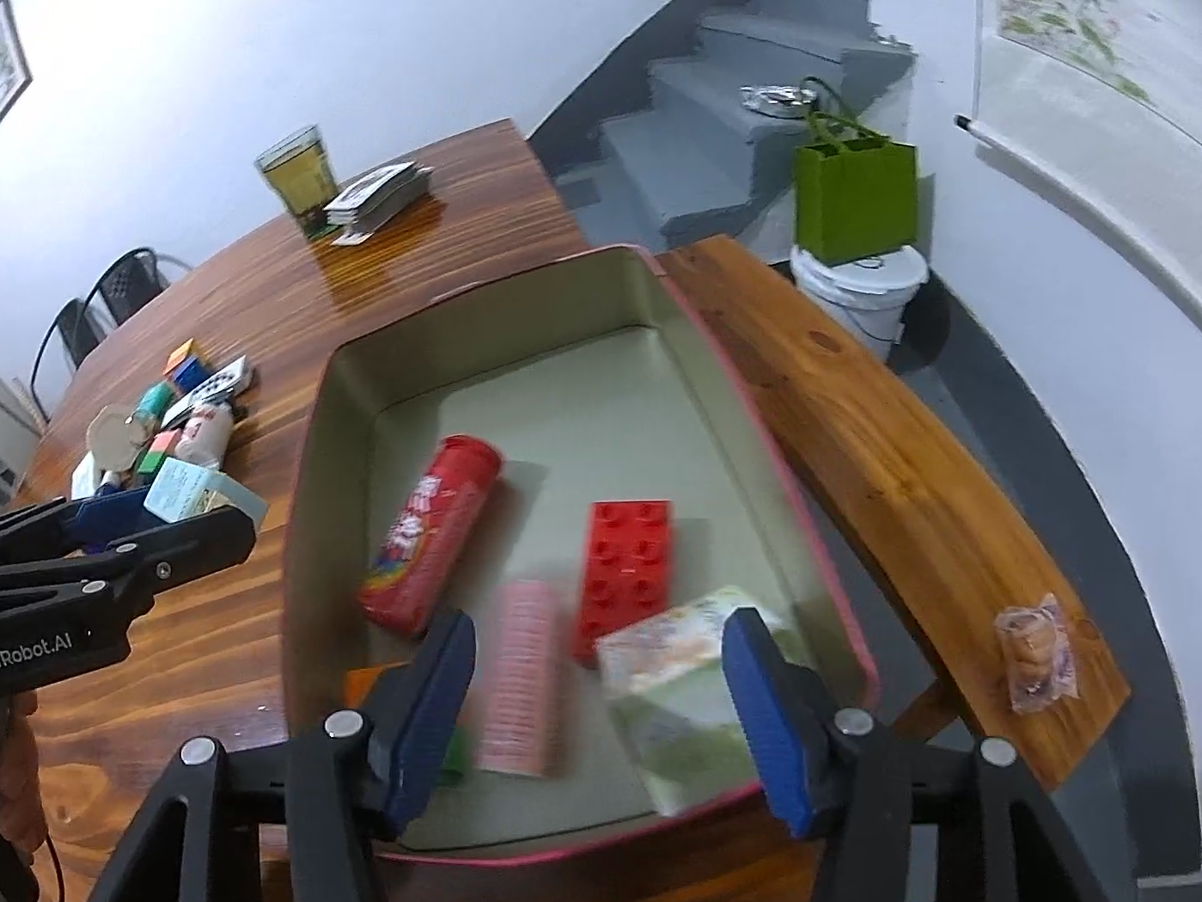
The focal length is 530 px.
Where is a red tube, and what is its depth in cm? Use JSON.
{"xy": [404, 581], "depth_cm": 19.5}
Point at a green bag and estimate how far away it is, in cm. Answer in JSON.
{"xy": [853, 181], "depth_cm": 84.0}
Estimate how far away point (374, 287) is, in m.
0.405
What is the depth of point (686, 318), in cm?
21.0
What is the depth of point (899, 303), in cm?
94.7
